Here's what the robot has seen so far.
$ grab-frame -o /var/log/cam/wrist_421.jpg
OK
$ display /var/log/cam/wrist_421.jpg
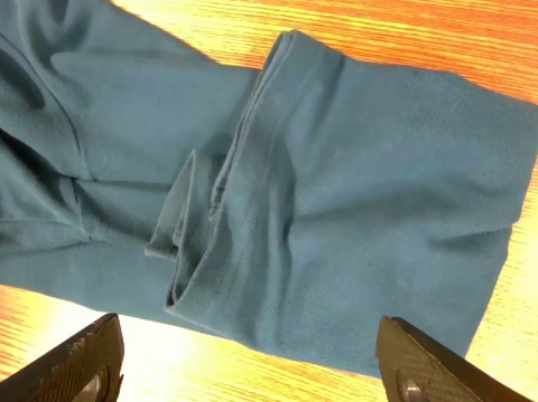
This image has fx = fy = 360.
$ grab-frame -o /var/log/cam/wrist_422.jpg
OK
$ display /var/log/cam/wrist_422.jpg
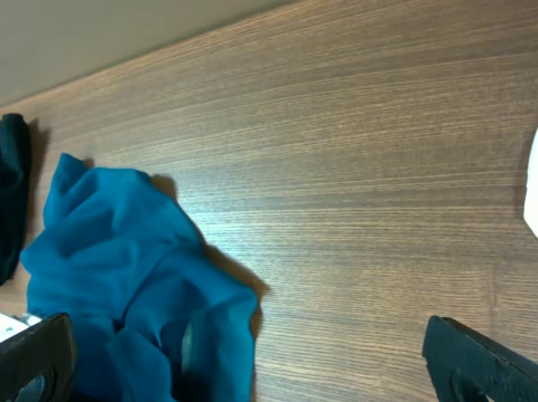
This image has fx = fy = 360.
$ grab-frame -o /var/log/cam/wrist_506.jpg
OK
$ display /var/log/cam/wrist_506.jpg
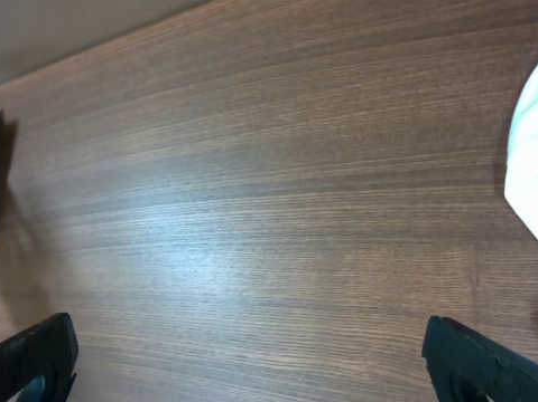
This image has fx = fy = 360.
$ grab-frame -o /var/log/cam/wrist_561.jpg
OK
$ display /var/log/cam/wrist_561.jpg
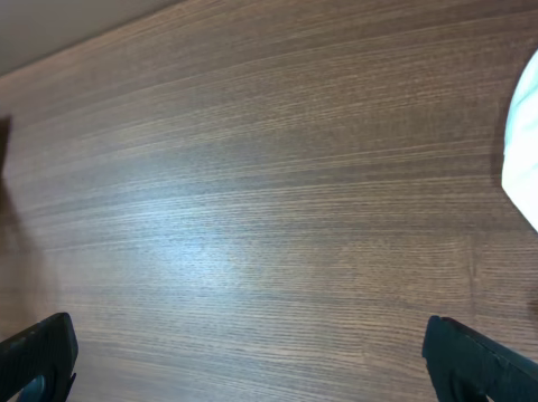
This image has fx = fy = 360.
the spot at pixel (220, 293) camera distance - 34 cm
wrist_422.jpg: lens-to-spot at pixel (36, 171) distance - 55 cm
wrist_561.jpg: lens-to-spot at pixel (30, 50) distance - 49 cm
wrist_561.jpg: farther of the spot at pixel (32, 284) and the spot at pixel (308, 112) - the spot at pixel (32, 284)
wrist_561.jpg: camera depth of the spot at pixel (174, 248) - 37 cm
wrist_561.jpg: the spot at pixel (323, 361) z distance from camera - 29 cm
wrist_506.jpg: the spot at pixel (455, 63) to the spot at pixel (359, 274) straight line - 19 cm
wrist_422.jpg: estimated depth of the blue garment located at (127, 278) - 40 cm
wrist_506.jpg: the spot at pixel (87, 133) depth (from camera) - 46 cm
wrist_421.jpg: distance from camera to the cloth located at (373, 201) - 23 cm
